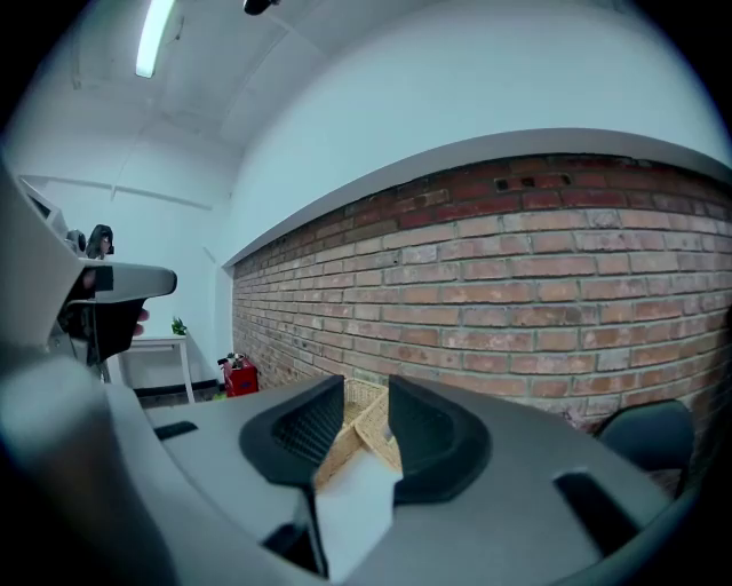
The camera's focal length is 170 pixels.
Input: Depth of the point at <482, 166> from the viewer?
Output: 37.6 centimeters
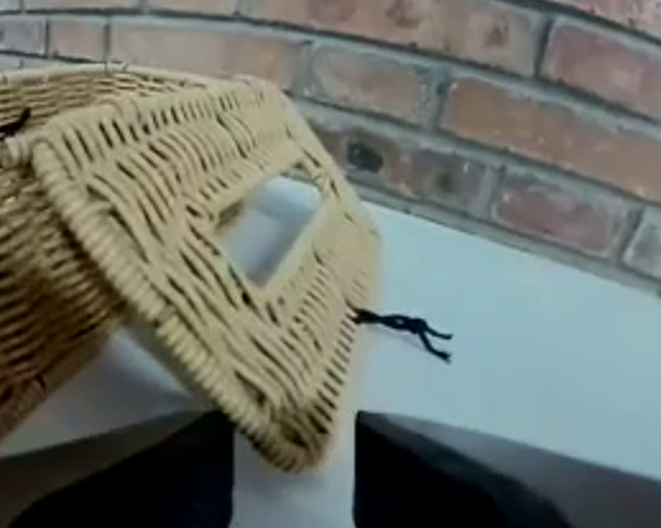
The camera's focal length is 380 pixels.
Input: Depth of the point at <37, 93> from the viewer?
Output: 18.0 centimeters
